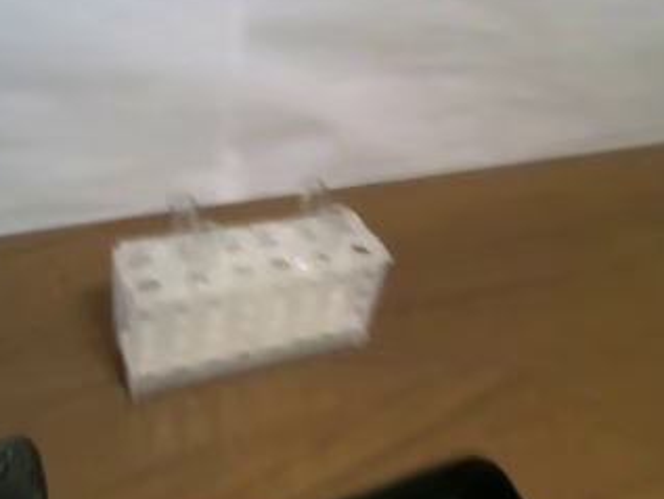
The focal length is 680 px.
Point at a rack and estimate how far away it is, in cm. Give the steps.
Position in the image: (250, 296)
Opposite edges: (113, 321), (387, 271)
Span in the image = sqrt((387 - 113)^2 + (321 - 271)^2) = 279 px
Actual span: about 19.0 cm
Distance = focal length * actual span / span in the image = 680 * 19.0 / 279 = 46.3 cm
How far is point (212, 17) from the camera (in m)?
0.521
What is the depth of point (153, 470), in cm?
42.5
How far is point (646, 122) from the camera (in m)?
0.888
